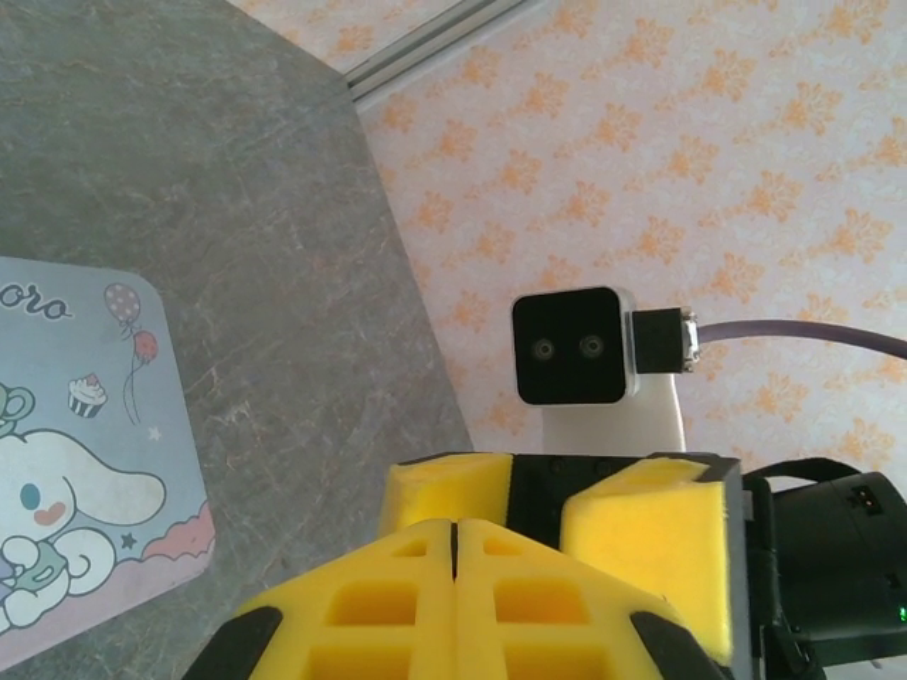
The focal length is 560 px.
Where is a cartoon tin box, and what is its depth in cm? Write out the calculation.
Location: (105, 516)
Endpoints: (106, 271), (106, 618)
Span in pixels = 618 - 271 = 347 px
True span ≈ 13.0 cm
Depth = focal length · true span / span in pixels = 560 · 13.0 / 347 = 21.0 cm
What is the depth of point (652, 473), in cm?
13.4
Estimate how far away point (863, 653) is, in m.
0.20
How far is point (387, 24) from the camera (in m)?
0.67
